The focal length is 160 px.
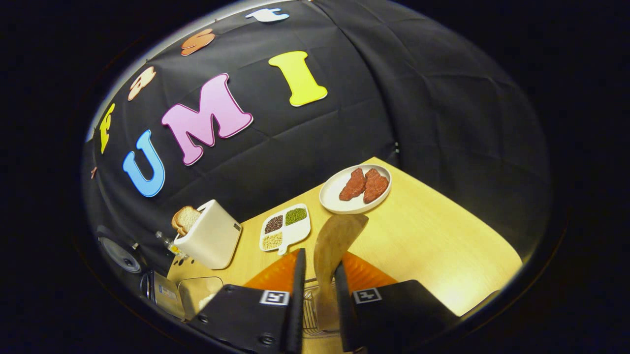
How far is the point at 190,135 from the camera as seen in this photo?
0.465 m

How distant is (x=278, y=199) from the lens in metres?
0.671

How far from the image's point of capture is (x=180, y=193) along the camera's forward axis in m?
0.514

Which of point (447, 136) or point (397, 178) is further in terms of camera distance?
point (447, 136)

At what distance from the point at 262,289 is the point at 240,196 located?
2.055 ft

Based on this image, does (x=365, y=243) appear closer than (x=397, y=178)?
Yes

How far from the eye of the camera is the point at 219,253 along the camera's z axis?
342mm

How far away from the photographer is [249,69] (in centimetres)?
44.7

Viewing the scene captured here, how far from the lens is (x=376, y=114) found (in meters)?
0.671

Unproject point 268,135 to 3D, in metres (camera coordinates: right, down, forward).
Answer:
(-0.183, -0.200, 0.572)

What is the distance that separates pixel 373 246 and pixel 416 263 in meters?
0.091

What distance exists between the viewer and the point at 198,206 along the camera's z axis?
565 millimetres

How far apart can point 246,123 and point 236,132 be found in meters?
0.059

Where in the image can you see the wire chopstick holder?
(312, 314)

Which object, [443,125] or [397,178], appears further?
[443,125]

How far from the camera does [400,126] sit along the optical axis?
658 millimetres

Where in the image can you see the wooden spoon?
(334, 246)

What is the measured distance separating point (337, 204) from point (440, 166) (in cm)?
57.1

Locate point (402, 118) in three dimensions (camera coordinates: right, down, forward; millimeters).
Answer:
(409, -338, 618)
